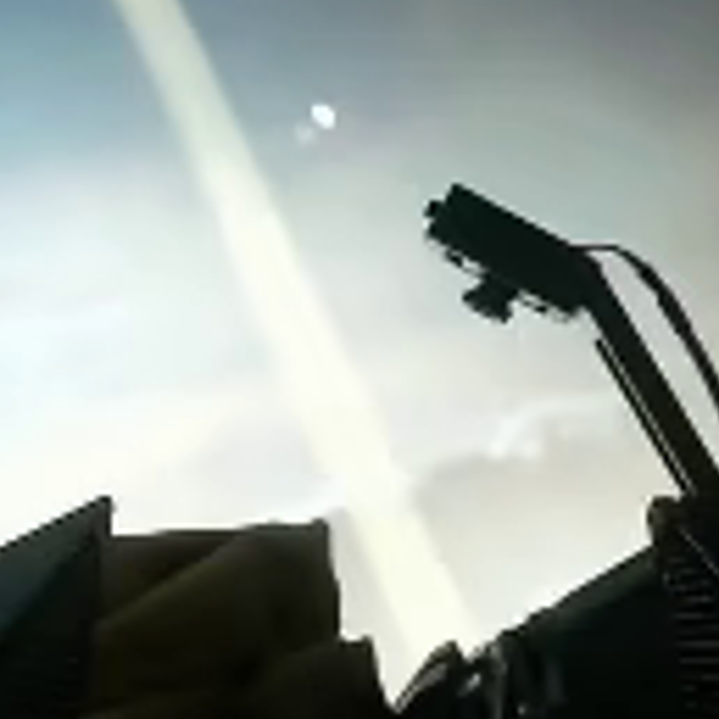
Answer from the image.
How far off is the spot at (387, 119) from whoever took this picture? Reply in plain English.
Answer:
I'd say 21.0 inches.
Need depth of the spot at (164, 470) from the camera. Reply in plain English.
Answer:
15.8 inches, roughly.
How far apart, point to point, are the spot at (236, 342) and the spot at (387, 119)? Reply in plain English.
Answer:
About 5.5 inches.
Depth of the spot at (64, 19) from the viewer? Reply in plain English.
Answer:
About 18.0 inches from the camera.
